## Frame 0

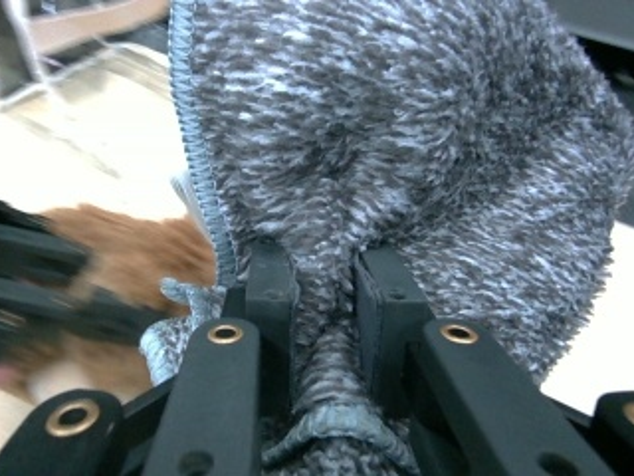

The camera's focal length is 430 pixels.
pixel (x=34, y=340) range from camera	15.5 cm
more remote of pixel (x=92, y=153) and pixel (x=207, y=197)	pixel (x=92, y=153)
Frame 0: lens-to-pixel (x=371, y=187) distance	9.6 cm
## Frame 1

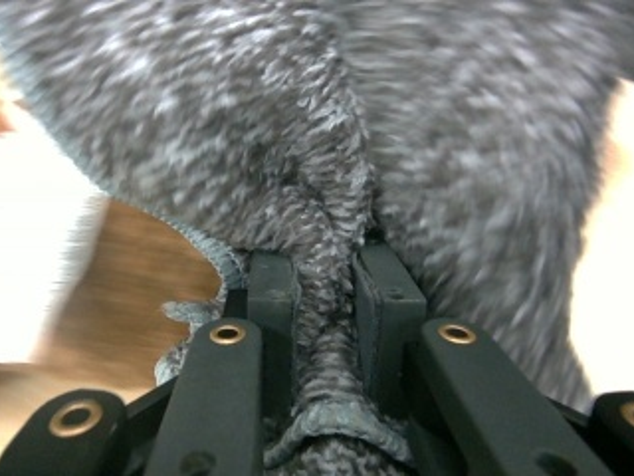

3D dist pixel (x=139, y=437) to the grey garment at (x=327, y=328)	4.3 cm
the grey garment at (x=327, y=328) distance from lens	9.2 cm
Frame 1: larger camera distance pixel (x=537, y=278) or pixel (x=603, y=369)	pixel (x=603, y=369)
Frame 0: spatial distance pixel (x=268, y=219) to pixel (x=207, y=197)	1.4 cm
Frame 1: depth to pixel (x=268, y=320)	7.6 cm
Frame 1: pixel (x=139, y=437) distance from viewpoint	6.2 cm
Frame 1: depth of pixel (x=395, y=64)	9.0 cm
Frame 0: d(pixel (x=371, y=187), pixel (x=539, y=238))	4.5 cm
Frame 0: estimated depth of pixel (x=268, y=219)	9.4 cm
